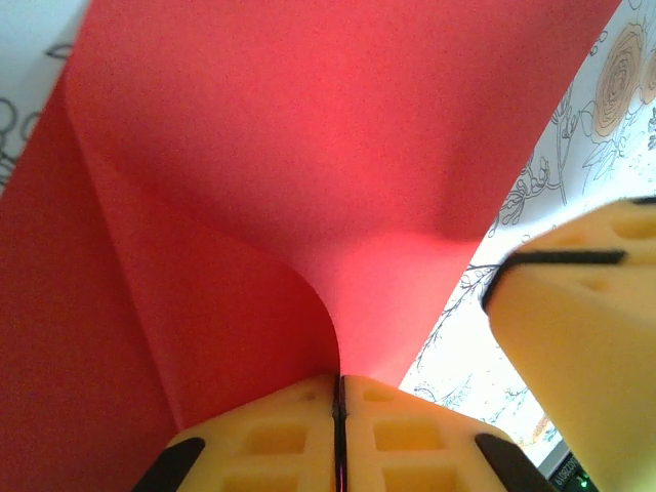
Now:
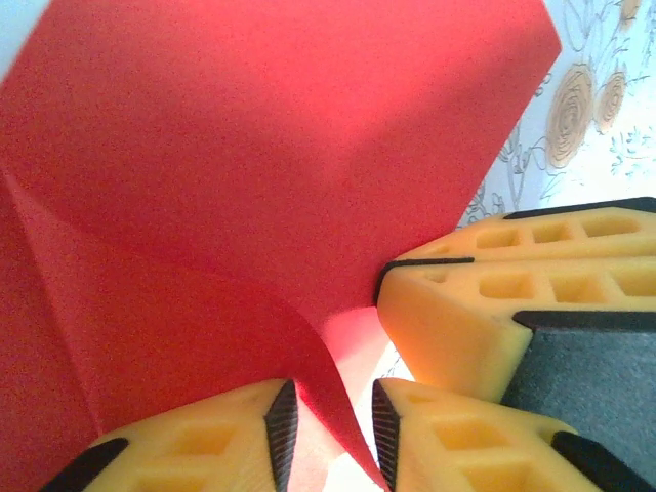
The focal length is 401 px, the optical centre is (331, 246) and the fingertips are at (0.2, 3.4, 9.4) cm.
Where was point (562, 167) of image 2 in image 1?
[605, 136]
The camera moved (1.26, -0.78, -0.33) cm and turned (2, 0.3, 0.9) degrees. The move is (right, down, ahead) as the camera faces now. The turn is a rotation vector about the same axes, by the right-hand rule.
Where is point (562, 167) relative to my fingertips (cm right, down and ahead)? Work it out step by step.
In image 1: (605, 136)
Lens distortion: small
With the camera's turn undone = (605, 136) rotated by (-2, -0.3, -0.9) degrees = (598, 147)
Disparity in x = 598 − 562 = 36 px
Pixels from centre = 598 − 331 = 267 px
Depth = (focal length × move right − pixels from centre × move ahead) / disparity = (401 × 1.26 − 267 × (-0.33)) / 36 = (505.26 − (-88.11)) / 36 = 593.37 / 36 = 16.5 cm
Right of the camera = (x − centre x) × depth / focal length = (562 − 331) × 16.5 / 401 = 9.5 cm
Down from the camera = (y − centre y) × depth / focal length = (167 − 246) × 16.5 / 401 = -3.3 cm
Offset = (right, down, depth) − fingertips = (9.5, -3.3, 16.5) − (0.2, 3.4, 9.4) = (9.3, -6.7, 7.1) cm
Between the fingers? no
